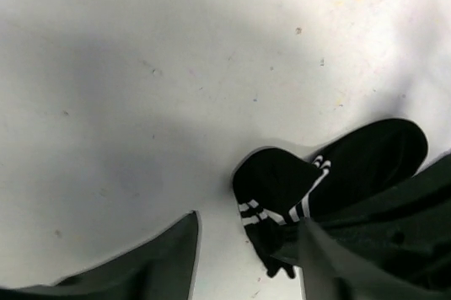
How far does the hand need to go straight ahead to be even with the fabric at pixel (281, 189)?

About 43 mm, forward only.

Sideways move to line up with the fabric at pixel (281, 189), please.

That's 17 mm right.

